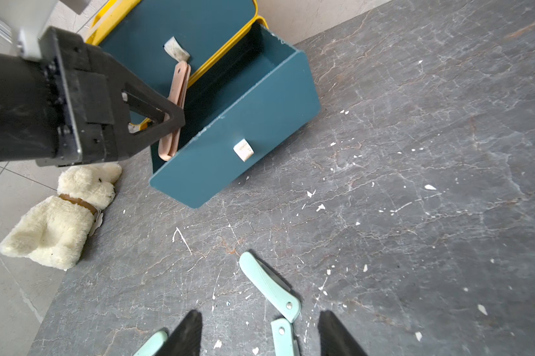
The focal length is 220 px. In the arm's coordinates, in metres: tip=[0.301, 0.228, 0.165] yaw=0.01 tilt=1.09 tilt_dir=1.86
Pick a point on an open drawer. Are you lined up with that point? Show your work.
Open drawer: at (266, 111)
Spot straight below the gripper: (339, 332)
Error right in the picture ≈ -0.019 m
Error up in the picture ≈ 0.185 m
Picture right, in the arm's axes = (cos(yaw), sin(yaw)) = (cos(0.01), sin(0.01)) = (1.000, 0.010)
Picture up, in the arm's axes = (-sin(yaw), cos(yaw)) = (-0.010, 1.000)
Move = error right × picture right + error up × picture up = -0.019 × (1.000, 0.010) + 0.185 × (-0.010, 1.000) = (-0.021, 0.185) m
Goal = tip + move = (0.301, 0.228) + (-0.021, 0.185) = (0.280, 0.413) m
Distance to move = √((-0.021)² + 0.185²) = 0.186 m
Lined up (within 0.02 m)? 0.186 ≥ 0.02, so no
